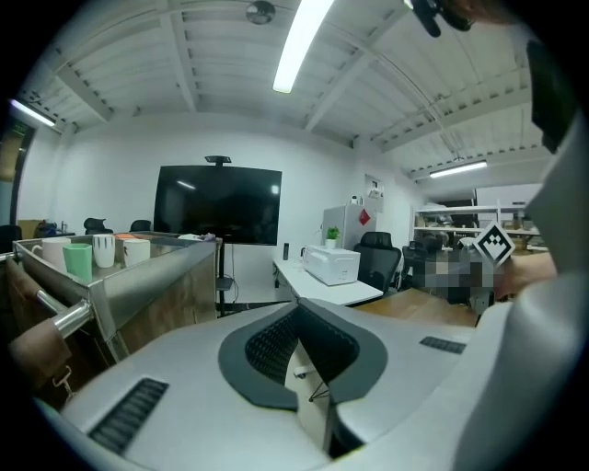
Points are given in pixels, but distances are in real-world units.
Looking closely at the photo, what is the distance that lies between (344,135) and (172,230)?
9.305 feet

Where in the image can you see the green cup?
(78, 261)

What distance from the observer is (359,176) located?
2.06m

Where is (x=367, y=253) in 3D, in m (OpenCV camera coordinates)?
(0.775, 0.219, 1.405)

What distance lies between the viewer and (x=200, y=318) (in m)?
0.46

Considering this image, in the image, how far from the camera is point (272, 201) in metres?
1.23

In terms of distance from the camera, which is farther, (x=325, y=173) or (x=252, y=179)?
(x=325, y=173)

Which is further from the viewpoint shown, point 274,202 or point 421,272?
point 421,272

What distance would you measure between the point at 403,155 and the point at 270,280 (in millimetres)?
3535

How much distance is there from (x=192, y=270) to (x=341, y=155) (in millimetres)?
2493

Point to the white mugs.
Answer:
(105,250)

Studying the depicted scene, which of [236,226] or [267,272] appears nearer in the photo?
[236,226]

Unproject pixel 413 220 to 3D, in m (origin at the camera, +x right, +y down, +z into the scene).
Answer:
(2.887, -0.321, 2.819)

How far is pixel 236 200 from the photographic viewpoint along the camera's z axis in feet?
3.79

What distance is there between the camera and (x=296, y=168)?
1858mm

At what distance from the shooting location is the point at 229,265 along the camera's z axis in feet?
5.22

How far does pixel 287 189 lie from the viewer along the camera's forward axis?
71.91 inches

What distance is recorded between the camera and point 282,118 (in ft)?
5.74

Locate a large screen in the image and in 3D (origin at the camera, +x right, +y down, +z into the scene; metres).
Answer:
(218, 204), at (-0.684, -0.253, 1.120)

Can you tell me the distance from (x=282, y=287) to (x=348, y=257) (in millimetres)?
1136
